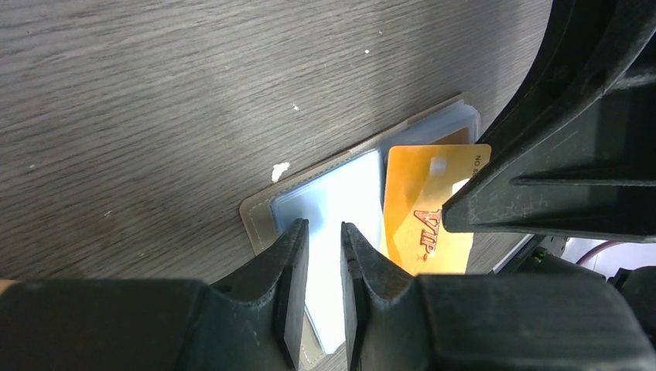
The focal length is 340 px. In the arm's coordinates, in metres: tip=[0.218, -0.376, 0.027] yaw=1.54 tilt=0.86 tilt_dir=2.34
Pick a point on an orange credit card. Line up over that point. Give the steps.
Orange credit card: at (429, 169)
Spot straight below the gripper: (307, 219)
Error right in the image: about 0.058 m
Error up in the image: about 0.020 m
Image right, in the arm's axes = (cos(yaw), sin(yaw)) = (cos(1.54), sin(1.54)) = (0.031, 1.000)
Image up, in the arm's axes = (-sin(yaw), cos(yaw)) = (-1.000, 0.031)
Move = error right * image right + error up * image up = 0.058 * (0.031, 1.000) + 0.020 * (-1.000, 0.031) = (-0.018, 0.059) m
Goal = tip + move = (0.218, -0.376) + (-0.018, 0.059) = (0.200, -0.317) m
Length of the move = sqrt((-0.018)^2 + 0.059^2) = 0.062 m
Lined up before the move (within 0.02 m)? 0.062 >= 0.02, so no
